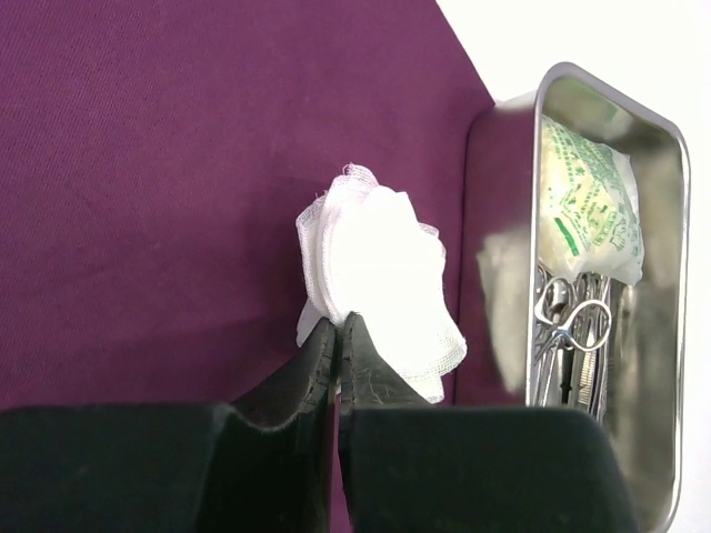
line length the green-printed packet seen at x=589, y=205 to the cloth seen at x=167, y=167 (mm):
187
camera-to-cloth seen at x=167, y=167 distance (mm):
142
foreground pick, the green-printed packet seen at x=589, y=205 vs the point at x=229, y=343:
point at x=229, y=343
viewer distance to the steel tray seen at x=506, y=222 (mm):
193
farther one between the point at x=98, y=442 and the point at x=167, y=38:
point at x=167, y=38
the point at x=136, y=80 z distance from camera (mm):
137
